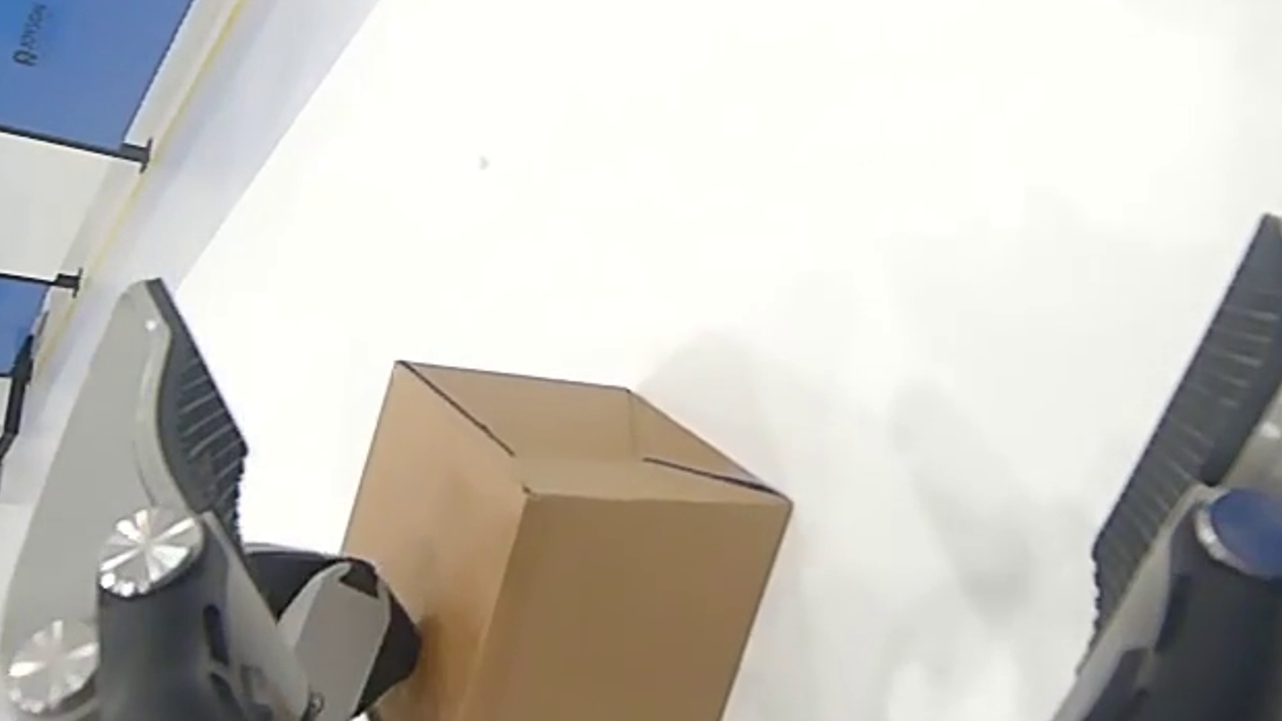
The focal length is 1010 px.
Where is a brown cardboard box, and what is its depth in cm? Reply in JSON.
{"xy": [574, 554], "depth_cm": 22.6}
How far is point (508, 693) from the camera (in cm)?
22.5
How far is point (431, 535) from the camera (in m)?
0.24
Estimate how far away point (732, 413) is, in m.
0.29
